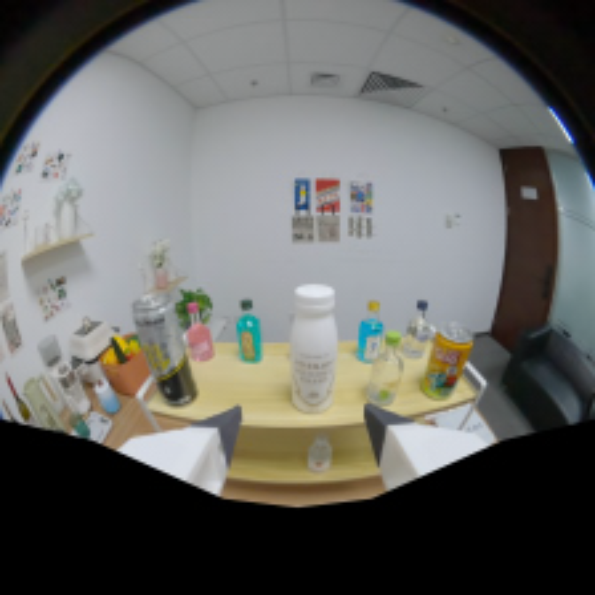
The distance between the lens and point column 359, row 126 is 1.60 m.
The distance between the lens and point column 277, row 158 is 1.73 m.
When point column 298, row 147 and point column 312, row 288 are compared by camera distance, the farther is point column 298, row 147.
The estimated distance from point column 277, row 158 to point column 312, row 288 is 1.93 m.
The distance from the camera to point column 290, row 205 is 1.88 m.
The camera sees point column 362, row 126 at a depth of 1.60 m.
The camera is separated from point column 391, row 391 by 0.25 m.
